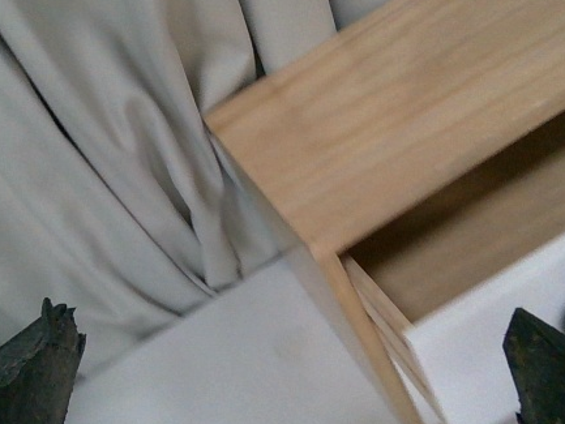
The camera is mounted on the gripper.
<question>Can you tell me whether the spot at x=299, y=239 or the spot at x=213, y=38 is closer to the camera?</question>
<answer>The spot at x=299, y=239.</answer>
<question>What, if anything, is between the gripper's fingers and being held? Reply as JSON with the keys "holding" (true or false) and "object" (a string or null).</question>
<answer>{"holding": false, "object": null}</answer>
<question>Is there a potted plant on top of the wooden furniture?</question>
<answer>No, its top is bare.</answer>
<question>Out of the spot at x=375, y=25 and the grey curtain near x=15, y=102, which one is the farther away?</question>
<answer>The spot at x=375, y=25.</answer>
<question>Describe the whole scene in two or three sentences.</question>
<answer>A tilted view shows a piece of furniture with a light wood top and an open drawer with a white front. Pale grey fabric hangs in folds behind it, next to a plain white surface. Two dark gripper fingers show at the lower left and right edges of the photo.</answer>
